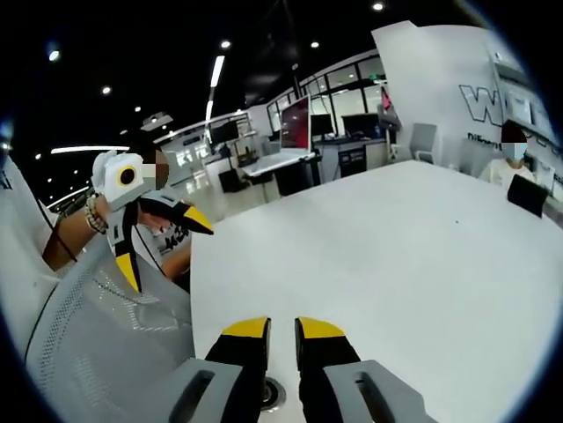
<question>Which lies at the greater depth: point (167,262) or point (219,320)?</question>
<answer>point (167,262)</answer>
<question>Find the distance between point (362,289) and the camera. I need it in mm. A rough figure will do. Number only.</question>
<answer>246</answer>
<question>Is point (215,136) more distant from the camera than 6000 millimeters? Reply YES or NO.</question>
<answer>NO</answer>
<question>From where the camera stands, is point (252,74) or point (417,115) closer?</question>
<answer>point (417,115)</answer>
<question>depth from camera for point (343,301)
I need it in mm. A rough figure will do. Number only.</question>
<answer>235</answer>
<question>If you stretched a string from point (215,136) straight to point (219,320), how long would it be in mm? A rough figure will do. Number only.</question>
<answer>3676</answer>
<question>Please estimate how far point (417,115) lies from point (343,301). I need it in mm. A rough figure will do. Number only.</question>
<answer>2383</answer>
